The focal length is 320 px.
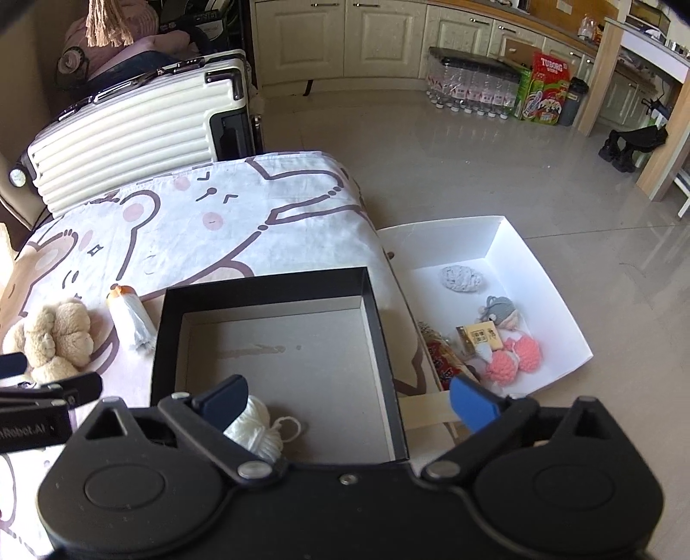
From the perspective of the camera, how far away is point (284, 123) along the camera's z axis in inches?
38.76

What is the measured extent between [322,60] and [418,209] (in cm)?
89.0

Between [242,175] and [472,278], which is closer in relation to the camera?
[242,175]

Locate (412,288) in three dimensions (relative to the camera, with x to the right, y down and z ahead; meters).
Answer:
(0.108, -0.019, 0.569)

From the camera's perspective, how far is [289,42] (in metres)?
0.958

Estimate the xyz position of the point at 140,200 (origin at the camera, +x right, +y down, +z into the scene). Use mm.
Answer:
(-373, -175, 459)

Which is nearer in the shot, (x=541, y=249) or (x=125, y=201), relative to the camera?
(x=125, y=201)

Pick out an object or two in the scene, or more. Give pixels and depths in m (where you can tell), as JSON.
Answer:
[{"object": "white yarn ball", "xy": [259, 427], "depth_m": 0.233}, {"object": "black box", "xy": [375, 301]}, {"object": "floor tiles", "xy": [496, 172], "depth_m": 0.859}]

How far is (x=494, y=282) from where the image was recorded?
1.912 feet

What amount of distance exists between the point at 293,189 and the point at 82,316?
0.357 m

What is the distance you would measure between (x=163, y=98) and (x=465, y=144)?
924 millimetres

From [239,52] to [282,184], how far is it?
329mm

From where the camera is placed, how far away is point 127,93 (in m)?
0.367

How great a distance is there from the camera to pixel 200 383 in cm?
28.9

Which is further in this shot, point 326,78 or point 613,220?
point 326,78

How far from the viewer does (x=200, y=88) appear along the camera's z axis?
396mm

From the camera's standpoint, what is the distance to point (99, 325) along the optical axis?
322mm

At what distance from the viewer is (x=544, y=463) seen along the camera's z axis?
0.167 ft
